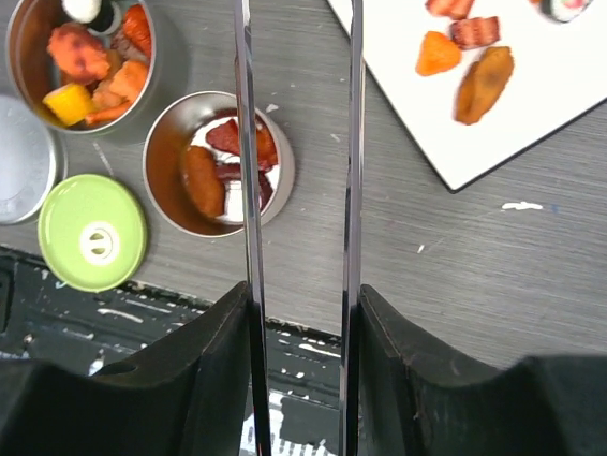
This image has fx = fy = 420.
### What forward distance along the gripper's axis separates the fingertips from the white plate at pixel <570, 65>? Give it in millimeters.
235 mm

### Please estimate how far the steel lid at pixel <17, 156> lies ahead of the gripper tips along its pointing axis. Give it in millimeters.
249 mm

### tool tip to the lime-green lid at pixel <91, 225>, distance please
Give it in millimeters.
339 mm

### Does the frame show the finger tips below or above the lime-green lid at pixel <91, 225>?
below

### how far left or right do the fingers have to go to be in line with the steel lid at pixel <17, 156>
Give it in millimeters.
left 289 mm

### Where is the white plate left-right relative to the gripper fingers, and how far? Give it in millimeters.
right 207 mm

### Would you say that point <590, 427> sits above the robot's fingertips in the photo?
nope

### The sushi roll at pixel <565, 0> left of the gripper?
nope

